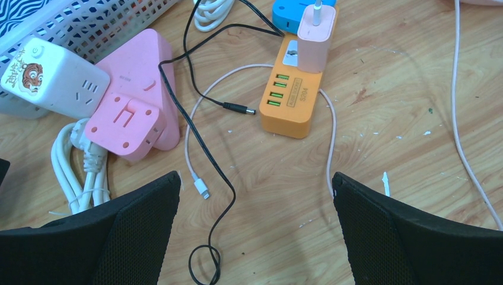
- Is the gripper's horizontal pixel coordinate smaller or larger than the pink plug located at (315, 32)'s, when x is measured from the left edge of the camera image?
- smaller
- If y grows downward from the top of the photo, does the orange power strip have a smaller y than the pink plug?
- no
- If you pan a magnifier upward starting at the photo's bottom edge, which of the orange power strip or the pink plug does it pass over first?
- the orange power strip
